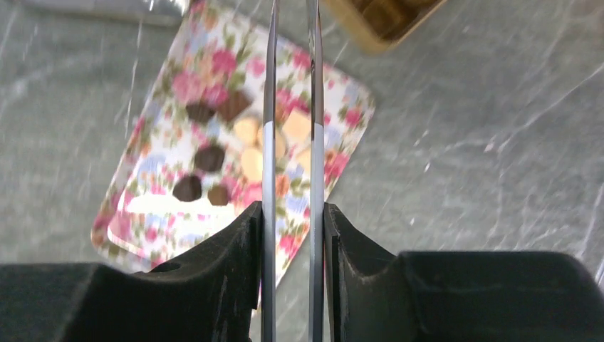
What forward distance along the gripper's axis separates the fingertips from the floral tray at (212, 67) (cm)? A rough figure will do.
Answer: I'd say 21 centimetres.
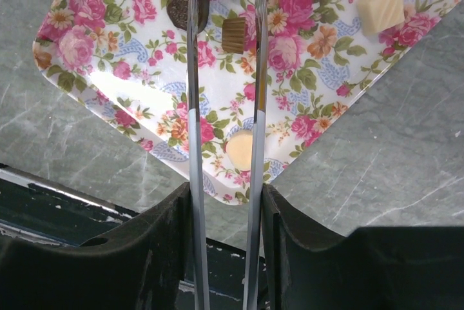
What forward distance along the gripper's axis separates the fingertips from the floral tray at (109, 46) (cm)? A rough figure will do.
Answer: I'd say 12 centimetres.
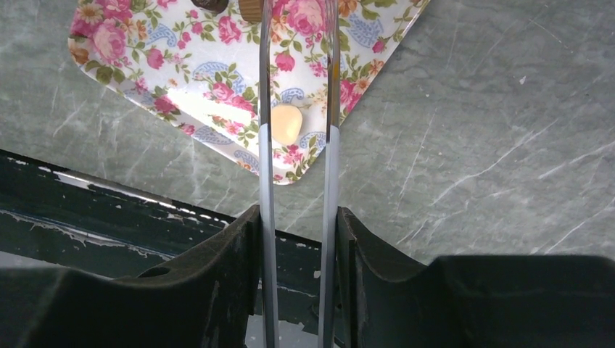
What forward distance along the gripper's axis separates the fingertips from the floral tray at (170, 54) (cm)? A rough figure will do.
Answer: I'd say 16 centimetres.
